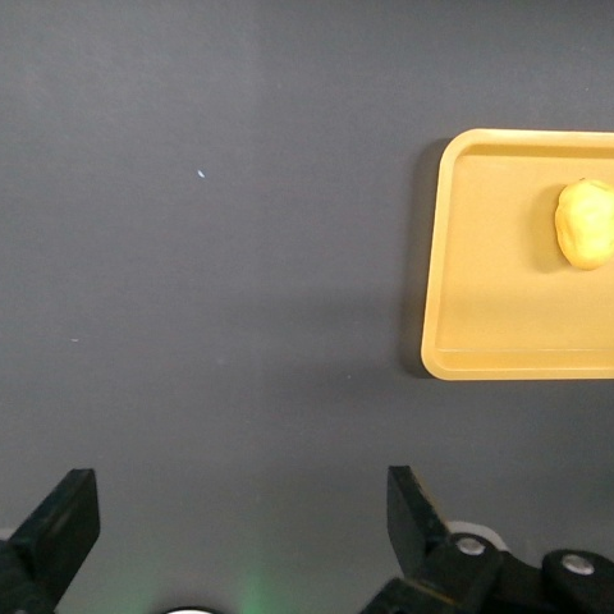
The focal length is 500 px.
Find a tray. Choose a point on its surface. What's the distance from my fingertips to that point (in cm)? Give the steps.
Where the fingertips would meet: pixel (244, 499), depth ≈ 16.4 cm
Tray: pixel (511, 312), depth ≈ 56.4 cm
Forward = object depth - fingertip depth = 56.4 - 16.4 = 40.0 cm
Right of the fingertips ≈ 28.0 cm
Down from the fingertips ≈ -6.2 cm
Straight-line distance = √(forward² + right² + down²) = √(40.0² + 28.0² + (-6.2)²) = 49.2 cm
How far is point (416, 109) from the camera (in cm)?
49.2
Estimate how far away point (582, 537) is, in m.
0.672
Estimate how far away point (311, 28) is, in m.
0.465
